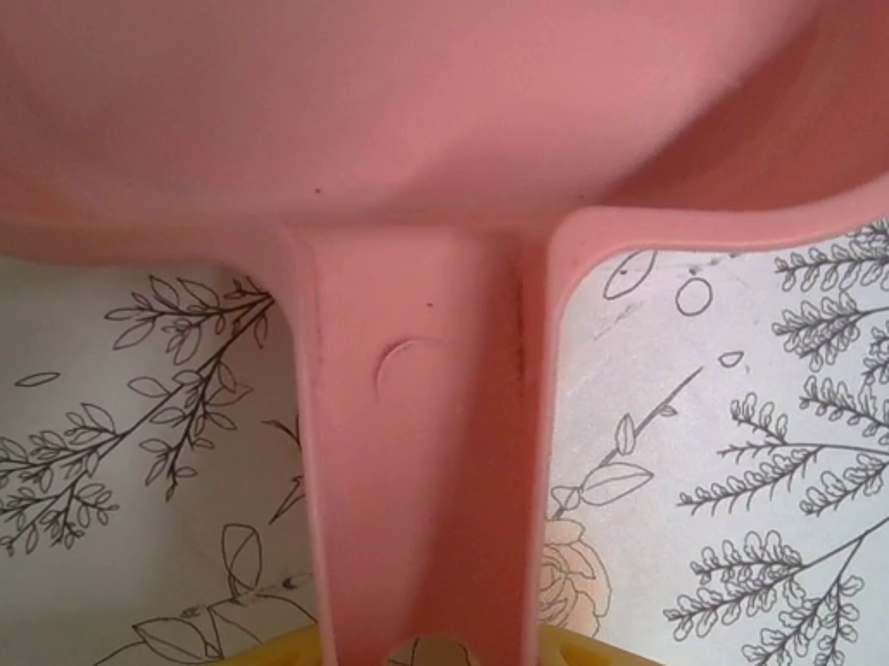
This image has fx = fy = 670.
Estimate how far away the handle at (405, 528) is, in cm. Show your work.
Physical size ≈ 2.4 cm
Edges: (313, 528), (539, 528)
Size in pixels = 539 - 313 = 226 px
Depth = focal length * physical size / size in pixels = 670 * 2.4 / 226 = 7.1 cm
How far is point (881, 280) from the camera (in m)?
0.111
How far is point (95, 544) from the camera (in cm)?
9.6
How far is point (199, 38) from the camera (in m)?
0.088
